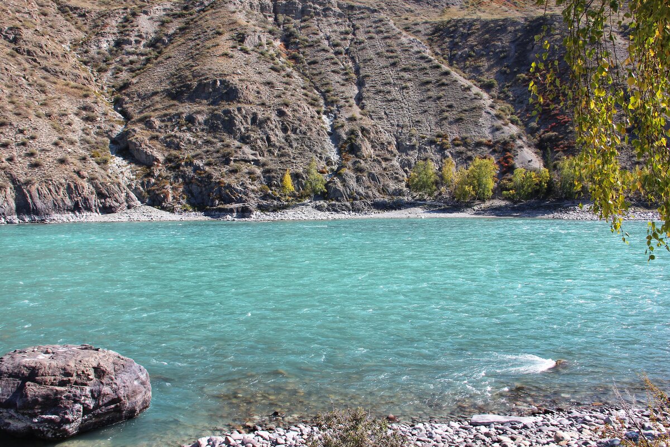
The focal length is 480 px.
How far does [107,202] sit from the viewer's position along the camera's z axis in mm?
66500

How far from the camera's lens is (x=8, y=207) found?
194ft

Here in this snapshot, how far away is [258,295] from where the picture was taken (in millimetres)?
21344

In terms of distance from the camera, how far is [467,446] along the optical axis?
7930mm

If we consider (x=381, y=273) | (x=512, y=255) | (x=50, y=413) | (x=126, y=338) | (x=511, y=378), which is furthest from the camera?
(x=512, y=255)

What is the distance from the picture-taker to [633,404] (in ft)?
29.6

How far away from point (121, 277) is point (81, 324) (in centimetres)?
960

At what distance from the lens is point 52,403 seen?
342 inches

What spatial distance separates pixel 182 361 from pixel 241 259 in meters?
19.2

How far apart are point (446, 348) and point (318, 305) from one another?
22.2 feet

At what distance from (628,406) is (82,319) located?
651 inches

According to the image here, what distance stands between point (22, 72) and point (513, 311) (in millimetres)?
86665

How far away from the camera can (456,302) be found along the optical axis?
19.7 m

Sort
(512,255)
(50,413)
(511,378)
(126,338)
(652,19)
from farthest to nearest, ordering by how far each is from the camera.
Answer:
(512,255), (126,338), (511,378), (50,413), (652,19)

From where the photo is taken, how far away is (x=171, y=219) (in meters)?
66.8

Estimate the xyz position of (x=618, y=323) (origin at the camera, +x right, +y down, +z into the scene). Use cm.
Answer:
(943, 333, 1591)

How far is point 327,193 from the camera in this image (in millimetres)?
74250

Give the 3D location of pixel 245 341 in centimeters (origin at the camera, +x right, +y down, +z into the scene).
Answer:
(-275, 361, 1473)

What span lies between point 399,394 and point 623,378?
5380 mm

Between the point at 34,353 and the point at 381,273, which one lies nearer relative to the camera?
the point at 34,353

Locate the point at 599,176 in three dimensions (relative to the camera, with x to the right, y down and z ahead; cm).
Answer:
(311, -55, 563)

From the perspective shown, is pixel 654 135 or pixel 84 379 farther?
pixel 84 379
